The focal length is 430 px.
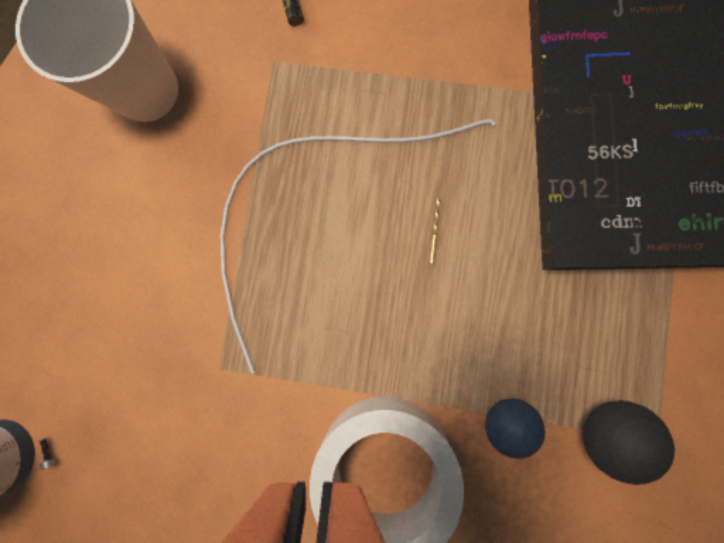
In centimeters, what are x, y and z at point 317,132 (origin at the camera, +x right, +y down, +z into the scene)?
(-3.9, -12.1, 37.3)

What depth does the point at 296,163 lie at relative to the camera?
14.62 inches

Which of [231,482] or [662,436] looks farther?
[231,482]

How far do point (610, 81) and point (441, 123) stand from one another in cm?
13.5

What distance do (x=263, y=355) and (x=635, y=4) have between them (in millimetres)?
418

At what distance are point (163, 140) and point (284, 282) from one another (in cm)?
16.8

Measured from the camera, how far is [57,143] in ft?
1.26

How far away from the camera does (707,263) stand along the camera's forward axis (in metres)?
0.33

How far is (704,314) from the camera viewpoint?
344 millimetres

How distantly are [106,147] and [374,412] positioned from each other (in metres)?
0.33

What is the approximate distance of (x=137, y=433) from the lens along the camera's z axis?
357 mm

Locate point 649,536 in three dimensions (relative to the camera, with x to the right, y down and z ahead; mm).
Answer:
(222, 205, 331)

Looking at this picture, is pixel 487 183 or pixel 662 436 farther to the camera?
pixel 487 183

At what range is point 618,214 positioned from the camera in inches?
13.14

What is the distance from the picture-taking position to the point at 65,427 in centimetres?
36.1

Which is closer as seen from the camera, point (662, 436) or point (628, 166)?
point (662, 436)

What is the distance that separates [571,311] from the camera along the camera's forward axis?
0.35 meters
